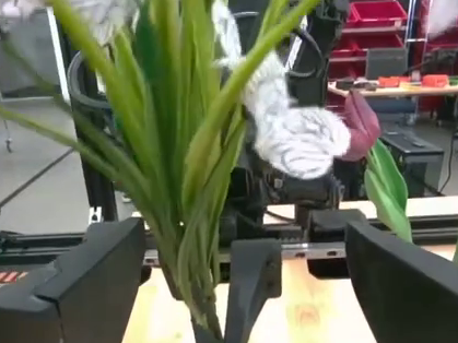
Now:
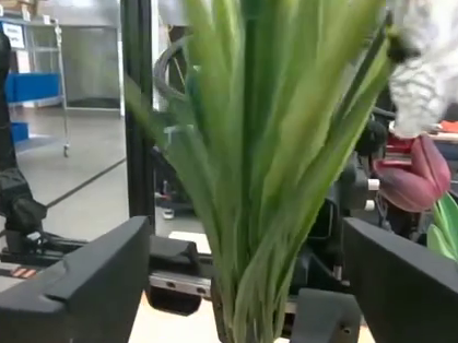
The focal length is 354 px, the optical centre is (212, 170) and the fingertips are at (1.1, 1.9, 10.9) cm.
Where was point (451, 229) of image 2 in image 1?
[385, 173]
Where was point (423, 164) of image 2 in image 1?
[356, 117]
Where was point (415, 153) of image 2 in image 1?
[349, 109]
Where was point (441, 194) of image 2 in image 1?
[373, 143]
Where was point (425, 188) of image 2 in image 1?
[359, 138]
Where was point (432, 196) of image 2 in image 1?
[365, 144]
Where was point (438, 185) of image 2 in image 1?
[370, 134]
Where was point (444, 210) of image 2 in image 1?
[377, 156]
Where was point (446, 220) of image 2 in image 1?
[380, 165]
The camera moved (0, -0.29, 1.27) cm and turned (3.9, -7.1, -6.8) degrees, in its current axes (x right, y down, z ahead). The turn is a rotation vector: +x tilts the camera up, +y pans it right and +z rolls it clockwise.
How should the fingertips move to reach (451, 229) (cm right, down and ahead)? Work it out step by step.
Same point in image 1: (385, 173)
Lens distortion: small, but there's too little parallax to triangulate reliably
Depth ~ 25.2 cm
Right of the camera ~ 17.3 cm
Down from the camera ~ 4.3 cm
Offset = (right, down, depth) - fingertips = (17.3, 4.3, 25.2) - (1.1, 1.9, 10.9) = (16.2, 2.4, 14.3) cm
Would the fingertips close on that exact spot? no
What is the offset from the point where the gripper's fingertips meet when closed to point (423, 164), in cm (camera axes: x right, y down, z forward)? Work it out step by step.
Same point in image 1: (356, 117)
Lens distortion: small, but there's too little parallax to triangulate reliably
Depth ~ 23.4 cm
Right of the camera ~ 14.1 cm
Down from the camera ~ -0.4 cm
Offset = (right, down, depth) - fingertips = (14.1, -0.4, 23.4) - (1.1, 1.9, 10.9) = (13.0, -2.3, 12.5) cm
Would the fingertips close on that exact spot? no
